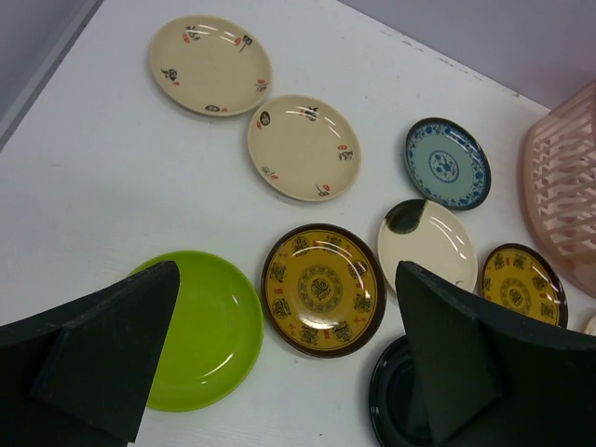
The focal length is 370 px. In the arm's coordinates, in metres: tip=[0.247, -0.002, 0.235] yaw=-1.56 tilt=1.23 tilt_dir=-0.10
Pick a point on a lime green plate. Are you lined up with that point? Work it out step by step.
Lime green plate: pixel (214, 339)
Spot straight below the gripper: (222, 319)
Offset right in the image: about -0.007 m
Offset up in the image: about -0.020 m
Image right, in the arm's axes = (cos(yaw), sin(yaw)) = (cos(-1.56), sin(-1.56)) = (0.011, -1.000)
Image up, in the arm's axes = (-sin(yaw), cos(yaw)) = (1.000, 0.011)
Move = offset right * image right + offset up * image up = -0.007 * (0.011, -1.000) + (-0.020) * (1.000, 0.011) = (-0.020, 0.007) m
Goal = tip + move = (0.247, -0.002) + (-0.020, 0.007) = (0.227, 0.005) m
Length of the move = sqrt((-0.020)^2 + 0.007^2) = 0.021 m
Lined up (within 0.02 m)? 0.021 >= 0.02, so no
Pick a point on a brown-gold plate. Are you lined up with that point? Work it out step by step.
Brown-gold plate: pixel (321, 279)
Spot straight below the gripper: (222, 319)
Offset right in the image: about 0.109 m
Offset up in the image: about 0.047 m
Image right, in the arm's axes = (cos(yaw), sin(yaw)) = (cos(-1.56), sin(-1.56)) = (0.011, -1.000)
Image up, in the arm's axes = (-sin(yaw), cos(yaw)) = (1.000, 0.011)
Move = offset right * image right + offset up * image up = 0.109 * (0.011, -1.000) + 0.047 * (1.000, 0.011) = (0.048, -0.108) m
Goal = tip + move = (0.247, -0.002) + (0.048, -0.108) = (0.295, -0.110) m
Length of the move = sqrt(0.048^2 + (-0.108)^2) = 0.118 m
Lined up (within 0.02 m)? 0.118 >= 0.02, so no
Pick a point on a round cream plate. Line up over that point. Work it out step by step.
Round cream plate: pixel (209, 64)
Spot straight below the gripper: (222, 319)
Offset right in the image: about -0.038 m
Offset up in the image: about 0.313 m
Image right, in the arm's axes = (cos(yaw), sin(yaw)) = (cos(-1.56), sin(-1.56)) = (0.011, -1.000)
Image up, in the arm's axes = (-sin(yaw), cos(yaw)) = (1.000, 0.011)
Move = offset right * image right + offset up * image up = -0.038 * (0.011, -1.000) + 0.313 * (1.000, 0.011) = (0.313, 0.041) m
Goal = tip + move = (0.247, -0.002) + (0.313, 0.041) = (0.560, 0.039) m
Length of the move = sqrt(0.313^2 + 0.041^2) = 0.316 m
Lined up to begin with (within 0.02 m)? 0.316 >= 0.02, so no
